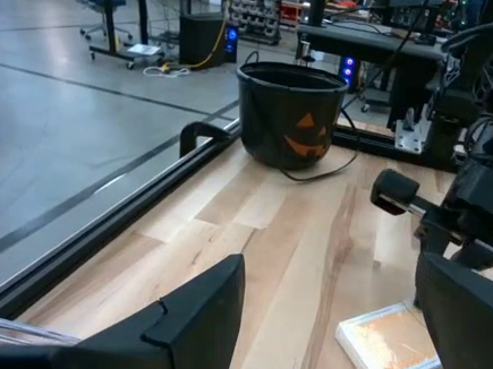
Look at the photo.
**Judging by the image, how wide do you think the black bucket @ [290, 94] is?
1. 14 centimetres
2. 24 centimetres**
1. 14 centimetres

**Depth reading at the black bucket @ [290, 94]?
1. 50 centimetres
2. 12 centimetres
3. 24 centimetres**
1. 50 centimetres

